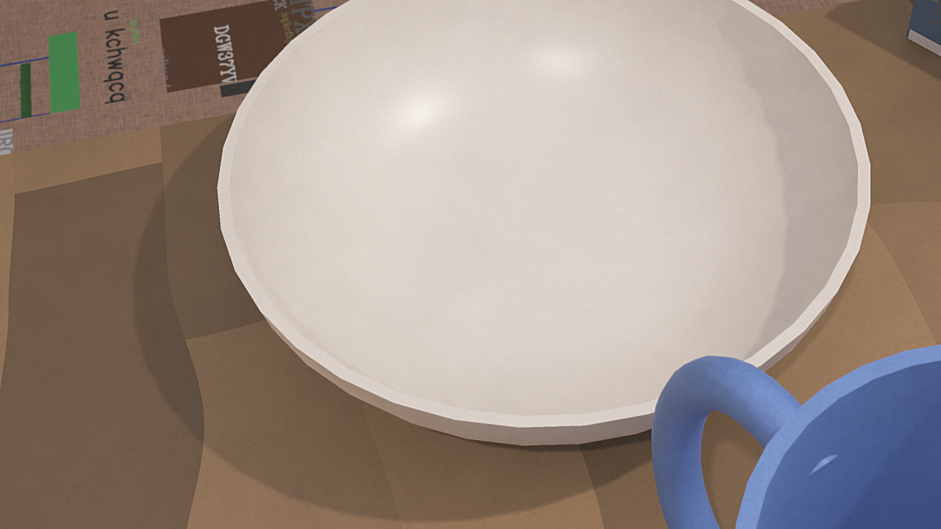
- Report the depth value at the bowl @ [541, 204]. No need to be exact.
- 0.41m
- Guess how far the spot at pixel [817, 78] is from the lens. No need to be exact.
- 0.38m
- Along the viewing direction, how far away is the spot at pixel [600, 278]? No need to be exact.
- 0.39m
- how far the spot at pixel [817, 78] from the bowl @ [541, 204]
No need to be exact.
- 0.08m
